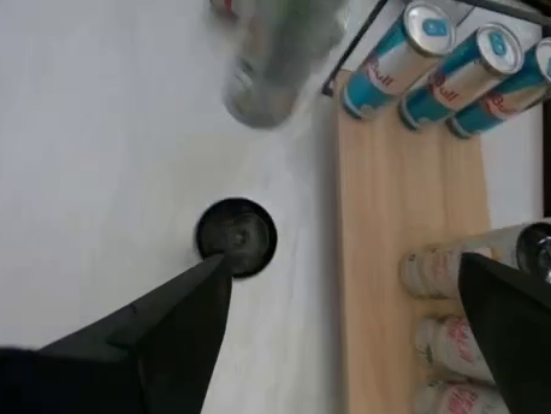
Question: Between the claim that the blue-lettered can located at (546,76) is further left than the white can located at (445,341) and the claim that the white can located at (445,341) is further left than the blue-lettered can located at (546,76), which is mistaken, the second claim or the first claim?
(A) the second claim (B) the first claim
Answer: (B)

Question: With x increasing to the right across the image, is the x-coordinate of the blue-lettered can located at (546,76) less than that of the white can located at (445,341)?
(A) yes (B) no
Answer: (B)

